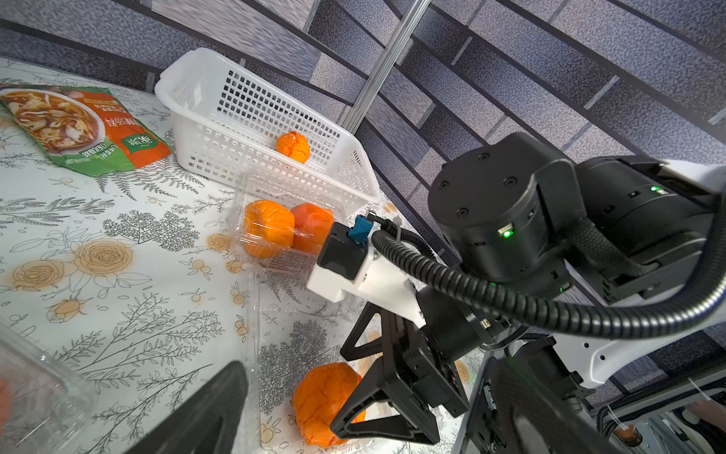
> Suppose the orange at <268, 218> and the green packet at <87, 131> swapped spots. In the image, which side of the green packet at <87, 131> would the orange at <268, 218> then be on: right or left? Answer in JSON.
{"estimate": "left"}
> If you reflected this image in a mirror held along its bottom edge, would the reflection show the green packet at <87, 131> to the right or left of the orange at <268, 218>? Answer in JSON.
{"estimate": "left"}
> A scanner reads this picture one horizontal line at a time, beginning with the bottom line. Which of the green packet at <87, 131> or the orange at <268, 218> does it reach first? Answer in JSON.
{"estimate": "the orange"}
